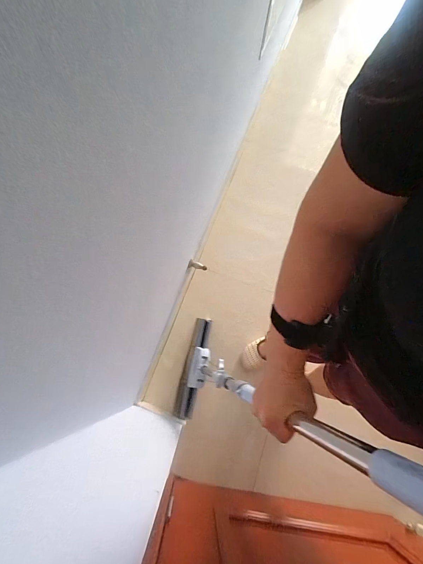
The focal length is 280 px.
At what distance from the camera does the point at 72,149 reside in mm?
767

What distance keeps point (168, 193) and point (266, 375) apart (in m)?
0.890

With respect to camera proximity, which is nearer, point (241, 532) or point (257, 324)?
point (241, 532)

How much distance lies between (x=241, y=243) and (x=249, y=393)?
86.1 centimetres

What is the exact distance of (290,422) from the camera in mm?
359

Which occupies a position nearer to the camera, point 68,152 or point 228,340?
point 68,152

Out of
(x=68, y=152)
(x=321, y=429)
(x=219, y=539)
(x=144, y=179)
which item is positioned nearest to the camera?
(x=321, y=429)

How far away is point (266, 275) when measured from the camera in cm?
126.0

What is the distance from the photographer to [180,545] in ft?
1.988

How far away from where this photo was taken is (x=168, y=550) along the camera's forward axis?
0.584 m

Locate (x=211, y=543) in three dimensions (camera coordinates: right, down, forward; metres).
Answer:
(0.000, 0.586, 0.624)

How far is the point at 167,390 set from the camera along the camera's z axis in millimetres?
1062

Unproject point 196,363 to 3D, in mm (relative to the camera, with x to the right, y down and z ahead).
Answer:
(-53, 282, 969)

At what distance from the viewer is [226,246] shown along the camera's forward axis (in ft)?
4.215

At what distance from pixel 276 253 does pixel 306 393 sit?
974 millimetres

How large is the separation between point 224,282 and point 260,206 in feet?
1.323

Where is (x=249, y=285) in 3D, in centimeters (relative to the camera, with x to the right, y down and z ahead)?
(17.1, 1.5, 125.1)

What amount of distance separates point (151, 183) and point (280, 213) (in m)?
0.625

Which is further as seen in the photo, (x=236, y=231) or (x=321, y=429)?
(x=236, y=231)

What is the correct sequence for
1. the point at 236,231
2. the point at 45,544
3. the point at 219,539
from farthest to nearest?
1. the point at 236,231
2. the point at 219,539
3. the point at 45,544

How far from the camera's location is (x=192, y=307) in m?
1.165

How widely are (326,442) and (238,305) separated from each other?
92.9 cm

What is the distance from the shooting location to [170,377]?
1.088 meters
